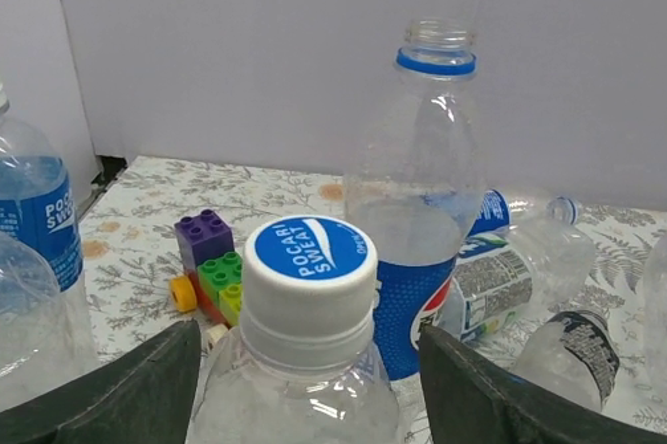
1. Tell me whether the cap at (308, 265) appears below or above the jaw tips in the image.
above
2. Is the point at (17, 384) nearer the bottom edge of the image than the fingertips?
yes
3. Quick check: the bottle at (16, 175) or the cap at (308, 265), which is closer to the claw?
the cap
